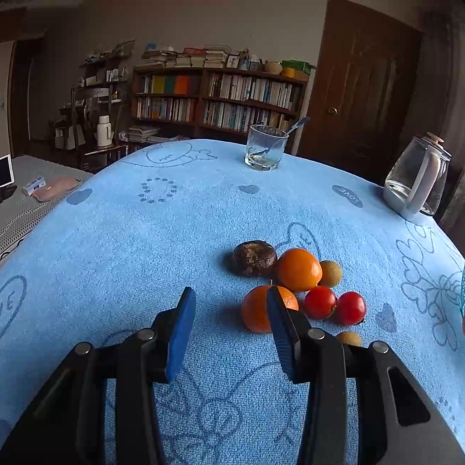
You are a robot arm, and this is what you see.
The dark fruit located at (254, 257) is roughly 0.037 metres across.
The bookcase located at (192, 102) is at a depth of 1.659 metres.
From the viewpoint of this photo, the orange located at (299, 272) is 0.173 metres away.
